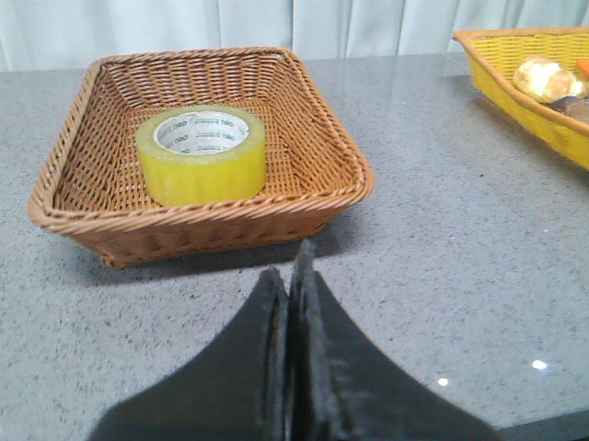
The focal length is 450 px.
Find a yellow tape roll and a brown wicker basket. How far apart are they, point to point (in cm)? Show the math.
Yellow tape roll: at (190, 138), depth ≈ 43.6 cm
Brown wicker basket: at (88, 197), depth ≈ 36.9 cm
Offset across the image ≈ 8.9 cm
Depth offset = 43.6 − 36.9 = 6.7 cm
Distance = √(offset across the image² + depth offset²) = √(8.9² + 6.7²) = 11.1 cm
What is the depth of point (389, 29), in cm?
77.0
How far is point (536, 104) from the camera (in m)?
0.47
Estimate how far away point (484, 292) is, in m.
0.34
